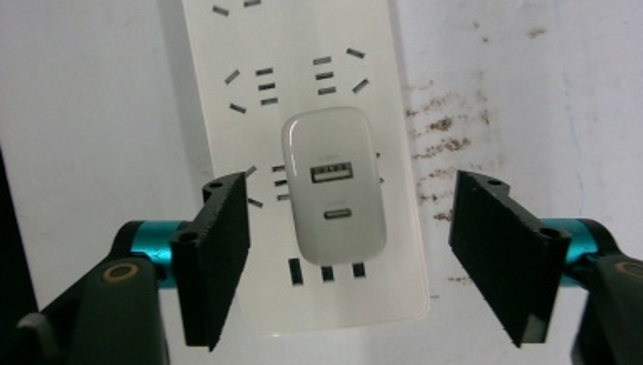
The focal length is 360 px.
**In the actual world, the white power strip located at (235, 85) is how far from the small white charger located at (335, 184)? Use mm.**
62

**I want to know how far the white power strip located at (235, 85) is from the camera. Use mm.**
157

**need distance point (467, 85) to point (70, 142)
Use mm.**
213

**camera distance: the small white charger located at (335, 184) less than point (543, 120)? True or false?**
True

**From the camera, how far is point (187, 104)? Use mm.**
188

**Estimate the true distance between point (458, 244) and point (187, 104). Use mm.**
151

